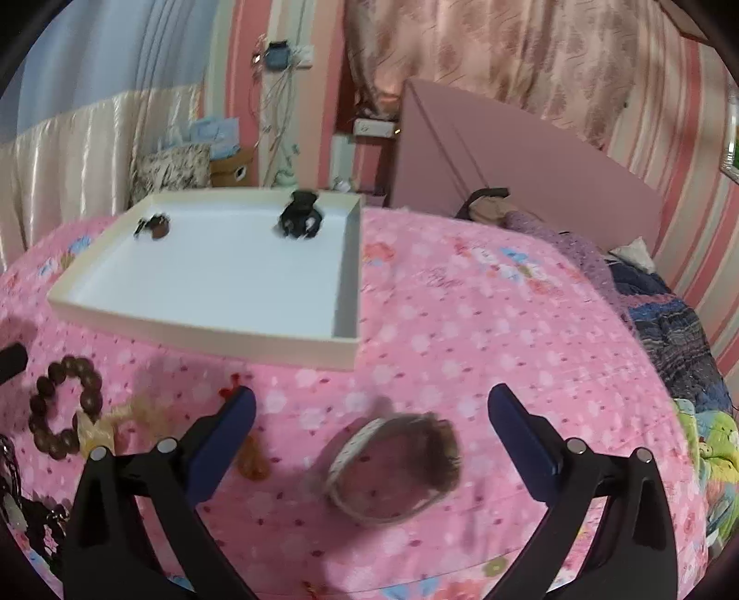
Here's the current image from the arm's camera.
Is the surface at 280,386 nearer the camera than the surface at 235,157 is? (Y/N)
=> Y
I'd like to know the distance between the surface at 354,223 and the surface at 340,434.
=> 24.7 centimetres
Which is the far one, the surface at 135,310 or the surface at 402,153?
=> The surface at 402,153
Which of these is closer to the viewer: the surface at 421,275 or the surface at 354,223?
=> The surface at 421,275
